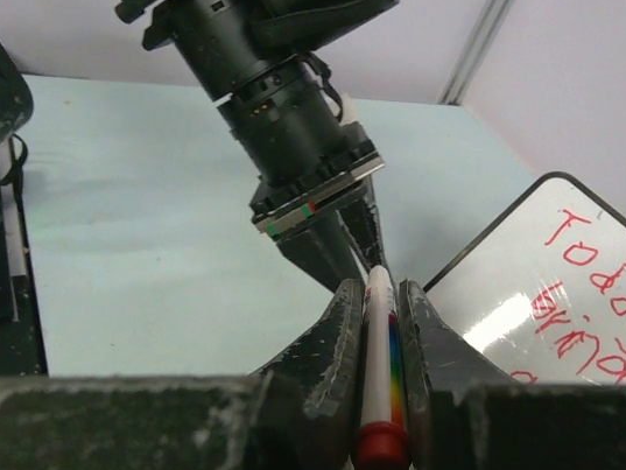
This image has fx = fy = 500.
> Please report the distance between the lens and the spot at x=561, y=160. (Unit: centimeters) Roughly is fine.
76 centimeters.
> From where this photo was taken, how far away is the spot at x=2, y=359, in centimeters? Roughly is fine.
35 centimeters.
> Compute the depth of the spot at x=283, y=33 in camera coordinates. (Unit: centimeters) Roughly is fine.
26 centimeters.
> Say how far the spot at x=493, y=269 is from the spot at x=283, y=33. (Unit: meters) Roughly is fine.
0.26 meters.
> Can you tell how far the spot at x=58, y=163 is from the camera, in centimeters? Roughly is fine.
50 centimeters.
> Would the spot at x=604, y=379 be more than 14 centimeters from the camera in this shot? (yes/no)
Yes.
